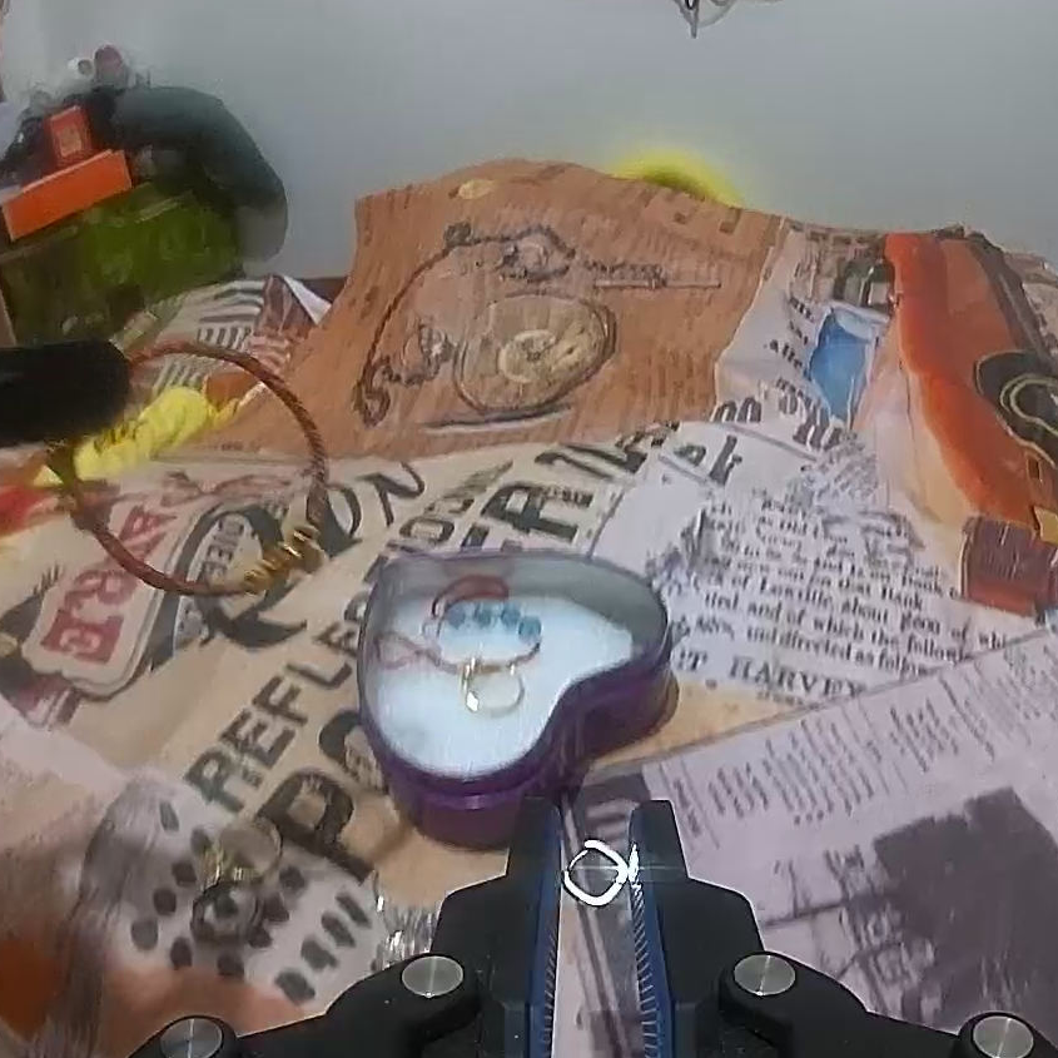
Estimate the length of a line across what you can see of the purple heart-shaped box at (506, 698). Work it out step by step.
Physical span: about 9.7 cm
Edges: (360, 703), (673, 693)
Span in pixels = sqrt((673 - 360)^2 + (703 - 693)^2) = 313 px
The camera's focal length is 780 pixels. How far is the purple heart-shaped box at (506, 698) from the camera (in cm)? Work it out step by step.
Distance from the camera = focal length * physical span / span in pixels = 780 * 9.7 / 313 = 24.2 cm
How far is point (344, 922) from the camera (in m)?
0.19
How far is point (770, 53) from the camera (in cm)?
103.2
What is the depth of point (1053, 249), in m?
1.09
